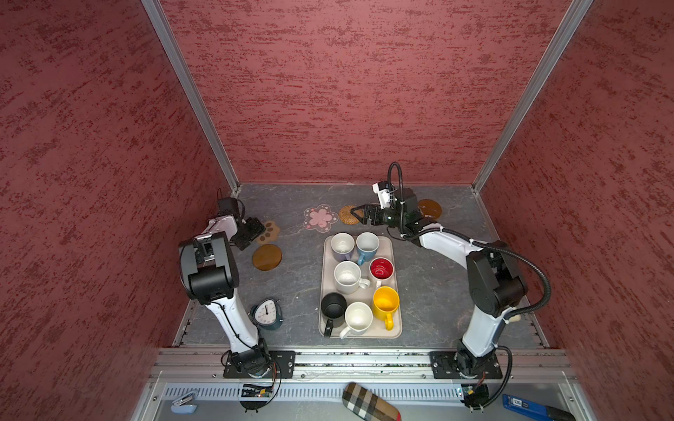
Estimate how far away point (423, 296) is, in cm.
89.8
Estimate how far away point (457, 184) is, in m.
1.272
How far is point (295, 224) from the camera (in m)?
1.093
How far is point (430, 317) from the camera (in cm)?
85.3
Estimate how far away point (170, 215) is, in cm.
82.4
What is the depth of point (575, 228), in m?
0.740
